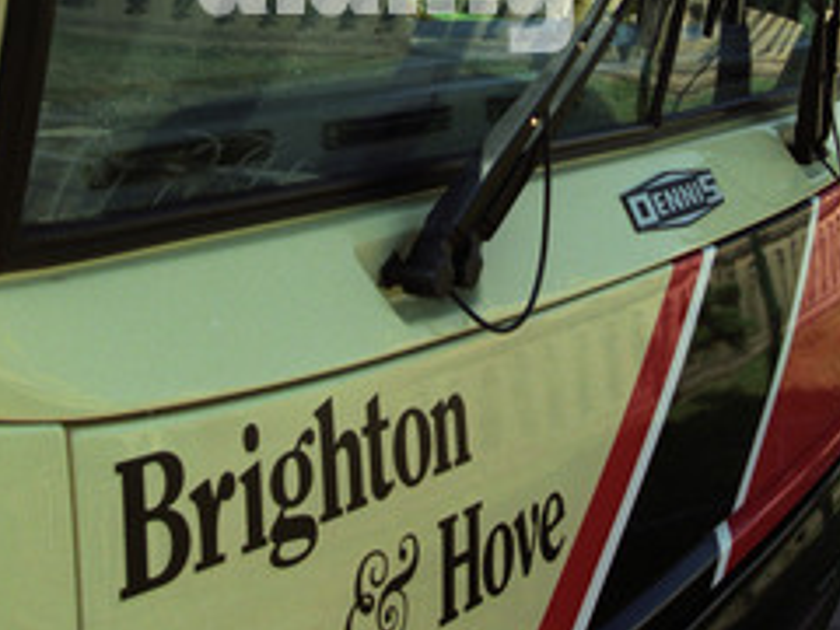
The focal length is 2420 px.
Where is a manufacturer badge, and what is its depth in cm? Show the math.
Position in the image: (673, 201)
Opposite edges: (628, 211), (719, 187)
Apparent size = √((719 - 628)² + (211 - 187)²) = 94 px
Real size ≈ 15.0 cm
Depth = focal length × real size / apparent size = 2420 × 15.0 / 94 = 386.2 cm
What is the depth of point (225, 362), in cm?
282.8
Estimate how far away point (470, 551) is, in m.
3.216
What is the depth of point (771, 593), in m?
4.167
